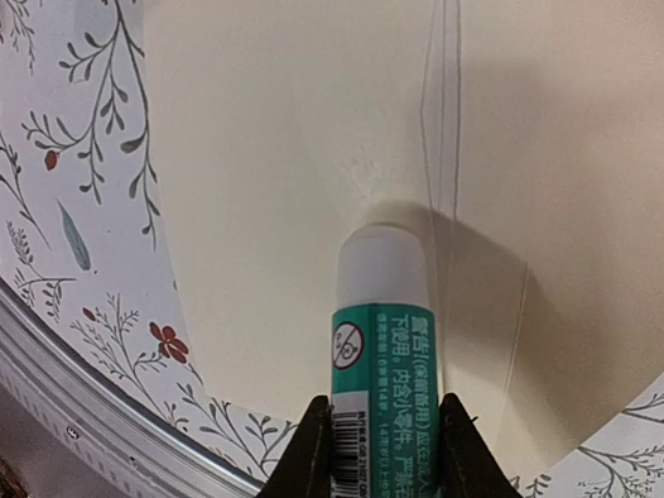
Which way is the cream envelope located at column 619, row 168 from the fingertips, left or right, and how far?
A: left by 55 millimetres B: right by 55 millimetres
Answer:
B
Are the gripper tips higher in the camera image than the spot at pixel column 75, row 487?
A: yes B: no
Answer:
A
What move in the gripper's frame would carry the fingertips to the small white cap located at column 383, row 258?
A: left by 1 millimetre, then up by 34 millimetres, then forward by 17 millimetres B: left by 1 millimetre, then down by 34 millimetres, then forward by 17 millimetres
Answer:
A
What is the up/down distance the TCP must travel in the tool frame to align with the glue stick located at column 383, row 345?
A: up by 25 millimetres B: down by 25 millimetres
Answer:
A
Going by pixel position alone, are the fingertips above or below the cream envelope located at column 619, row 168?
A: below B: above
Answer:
A
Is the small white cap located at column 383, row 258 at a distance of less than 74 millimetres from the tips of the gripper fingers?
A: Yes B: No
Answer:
A
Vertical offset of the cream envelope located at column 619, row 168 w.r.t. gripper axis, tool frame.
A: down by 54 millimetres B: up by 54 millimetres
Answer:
B
